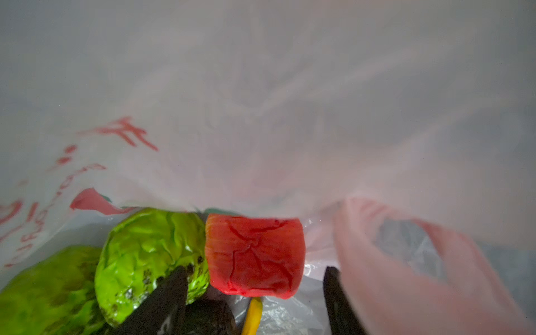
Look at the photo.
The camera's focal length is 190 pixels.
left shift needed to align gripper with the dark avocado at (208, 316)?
yes
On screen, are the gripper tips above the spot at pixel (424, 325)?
yes
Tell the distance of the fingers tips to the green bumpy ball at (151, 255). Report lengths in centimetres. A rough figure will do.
7 cm
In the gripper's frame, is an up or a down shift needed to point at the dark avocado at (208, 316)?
down
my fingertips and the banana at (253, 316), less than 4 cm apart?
no
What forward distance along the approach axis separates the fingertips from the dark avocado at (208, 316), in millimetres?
15 mm
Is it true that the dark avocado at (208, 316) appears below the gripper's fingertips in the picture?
yes
